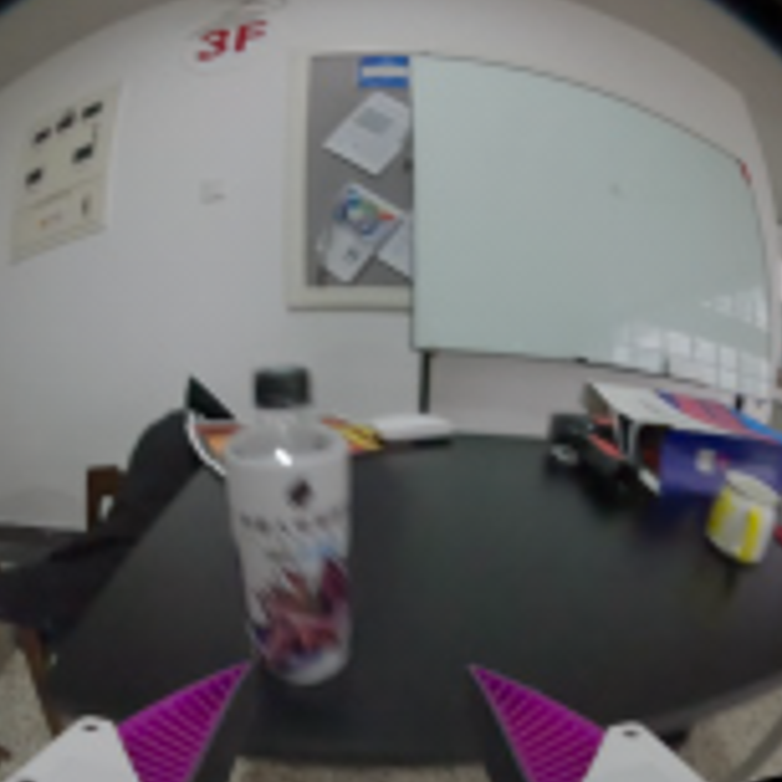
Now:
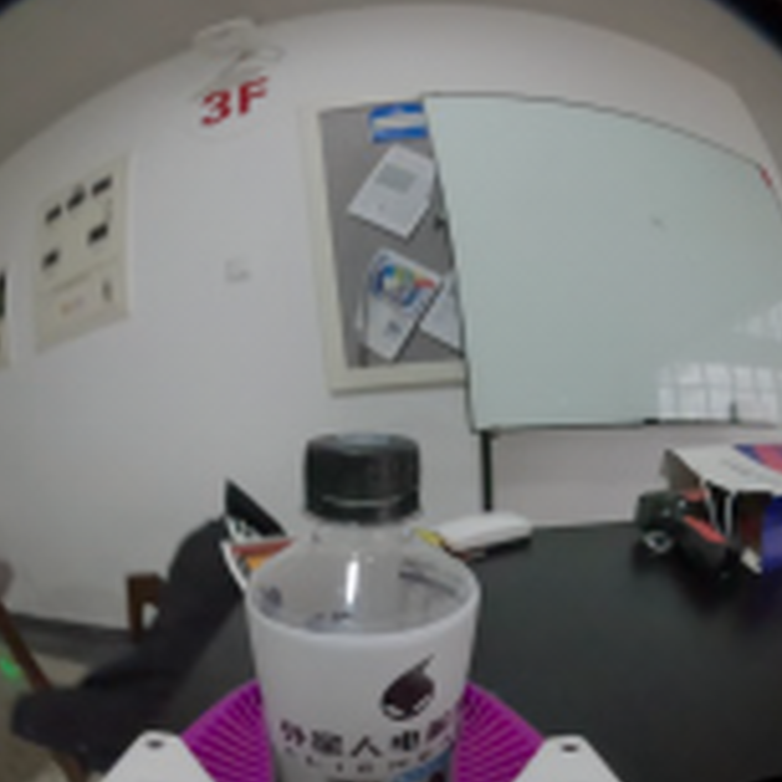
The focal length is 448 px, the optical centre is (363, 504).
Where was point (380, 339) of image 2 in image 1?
[339, 263]
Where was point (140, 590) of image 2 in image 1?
[99, 483]
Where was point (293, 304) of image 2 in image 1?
[261, 225]
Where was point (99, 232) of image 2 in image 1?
[84, 153]
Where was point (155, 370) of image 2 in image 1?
[124, 281]
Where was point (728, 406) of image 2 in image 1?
[662, 361]
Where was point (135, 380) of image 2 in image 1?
[104, 290]
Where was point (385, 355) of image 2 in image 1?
[342, 277]
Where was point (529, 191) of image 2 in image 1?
[495, 148]
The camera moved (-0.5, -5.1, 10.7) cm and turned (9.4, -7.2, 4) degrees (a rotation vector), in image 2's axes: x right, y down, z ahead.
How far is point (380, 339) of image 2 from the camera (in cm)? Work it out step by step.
Match in image 1: (339, 263)
Lens distortion: too large to triangulate
Depth by eye: about 127.0 cm
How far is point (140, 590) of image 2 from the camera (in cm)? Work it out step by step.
Match in image 1: (99, 483)
Lens distortion: too large to triangulate
Depth by eye: about 100.6 cm
